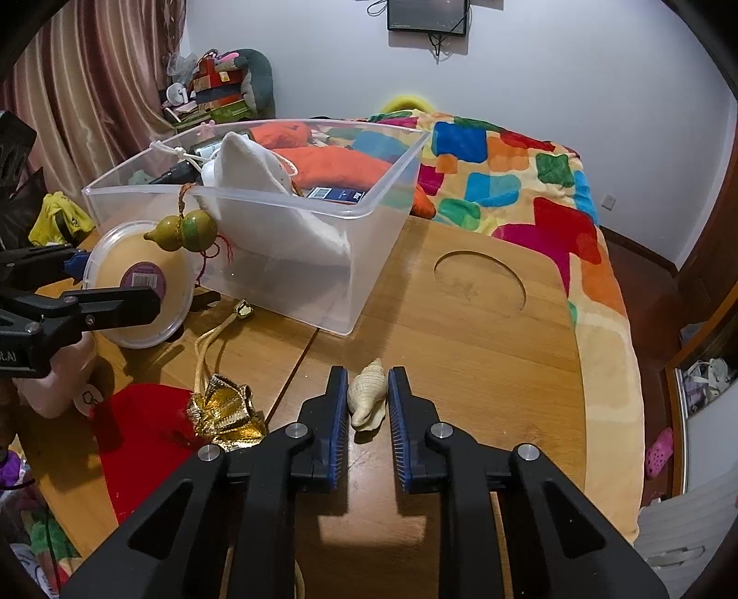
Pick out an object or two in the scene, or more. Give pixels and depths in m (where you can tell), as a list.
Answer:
- clear bin (365, 258)
- pale seashell (367, 396): 0.112 m
- gold-trimmed red pouch (152, 429): 0.082 m
- wooden tabletop (485, 360): 0.143 m
- small gourd charm (185, 231): 0.104 m

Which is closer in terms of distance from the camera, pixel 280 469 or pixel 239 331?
pixel 280 469

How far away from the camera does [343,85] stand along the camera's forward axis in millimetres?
1284

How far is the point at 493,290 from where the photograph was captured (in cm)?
18.2

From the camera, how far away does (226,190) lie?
0.331 ft

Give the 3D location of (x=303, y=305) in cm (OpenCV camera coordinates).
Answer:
(-3.0, -0.1, 13.8)

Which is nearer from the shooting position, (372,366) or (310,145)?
(372,366)

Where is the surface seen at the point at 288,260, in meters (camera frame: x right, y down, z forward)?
(-0.032, -0.019, 0.117)

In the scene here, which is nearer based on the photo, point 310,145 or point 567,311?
point 567,311

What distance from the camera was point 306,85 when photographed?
1.324 meters

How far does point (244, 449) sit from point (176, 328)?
0.353 feet

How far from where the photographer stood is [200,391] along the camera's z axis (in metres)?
0.117

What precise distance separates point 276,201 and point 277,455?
0.083 m

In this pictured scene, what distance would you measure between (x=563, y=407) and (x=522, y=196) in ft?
1.602

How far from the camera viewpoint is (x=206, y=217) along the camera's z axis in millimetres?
108

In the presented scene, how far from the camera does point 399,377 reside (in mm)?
109

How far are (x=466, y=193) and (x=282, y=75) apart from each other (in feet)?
5.198

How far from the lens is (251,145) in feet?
0.316
